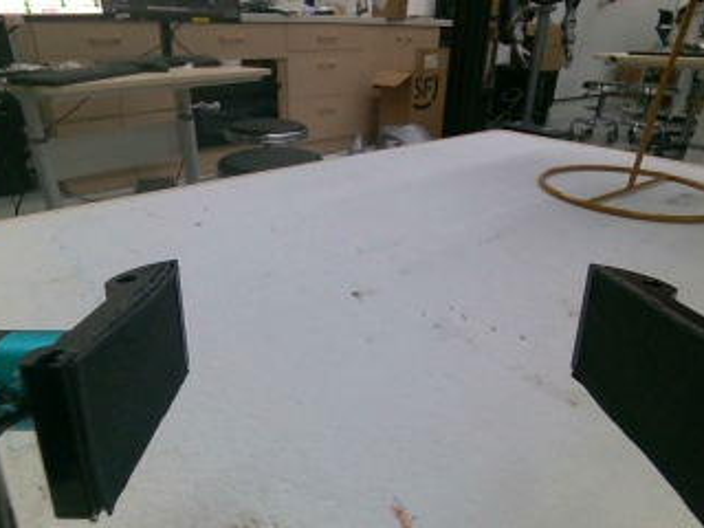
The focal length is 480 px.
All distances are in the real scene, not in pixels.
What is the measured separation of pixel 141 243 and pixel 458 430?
0.247m

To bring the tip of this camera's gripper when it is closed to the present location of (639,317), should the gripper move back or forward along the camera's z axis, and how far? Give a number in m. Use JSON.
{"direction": "back", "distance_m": 0.034}

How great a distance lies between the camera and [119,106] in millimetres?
2295

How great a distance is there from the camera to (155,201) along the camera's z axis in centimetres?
40.2

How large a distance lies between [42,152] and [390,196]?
1.590m

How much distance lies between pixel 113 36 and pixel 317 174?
2260 millimetres

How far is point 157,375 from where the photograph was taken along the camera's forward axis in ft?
0.282

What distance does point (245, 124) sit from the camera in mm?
1845

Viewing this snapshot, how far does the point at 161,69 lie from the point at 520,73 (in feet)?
9.397

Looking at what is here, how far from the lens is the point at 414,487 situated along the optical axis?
157 mm

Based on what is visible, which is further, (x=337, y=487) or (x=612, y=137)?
(x=612, y=137)

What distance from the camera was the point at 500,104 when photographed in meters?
3.707

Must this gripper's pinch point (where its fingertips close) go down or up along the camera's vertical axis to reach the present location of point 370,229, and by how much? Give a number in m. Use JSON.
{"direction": "up", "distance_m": 0.033}

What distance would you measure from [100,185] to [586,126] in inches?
137.55

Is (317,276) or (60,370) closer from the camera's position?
(60,370)

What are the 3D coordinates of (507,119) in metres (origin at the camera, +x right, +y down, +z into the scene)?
(1.194, -1.115, 3.735)

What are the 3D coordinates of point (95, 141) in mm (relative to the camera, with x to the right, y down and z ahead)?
(-956, -456, 1735)

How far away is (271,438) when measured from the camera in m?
0.173

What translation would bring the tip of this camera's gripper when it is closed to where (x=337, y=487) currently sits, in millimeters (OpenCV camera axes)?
(-10, 66, 42)

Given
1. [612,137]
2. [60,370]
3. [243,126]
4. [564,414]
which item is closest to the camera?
[60,370]

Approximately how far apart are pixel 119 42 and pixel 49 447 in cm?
264.2

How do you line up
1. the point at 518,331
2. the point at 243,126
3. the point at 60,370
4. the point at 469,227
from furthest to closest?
the point at 243,126 → the point at 469,227 → the point at 518,331 → the point at 60,370

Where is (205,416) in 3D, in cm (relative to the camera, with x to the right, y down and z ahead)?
(-5.7, 5.9, 18.2)

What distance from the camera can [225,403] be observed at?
0.618 ft

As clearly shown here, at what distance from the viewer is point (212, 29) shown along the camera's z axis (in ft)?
8.112

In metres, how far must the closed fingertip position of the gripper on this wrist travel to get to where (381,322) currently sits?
0.133

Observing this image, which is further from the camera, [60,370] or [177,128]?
[177,128]
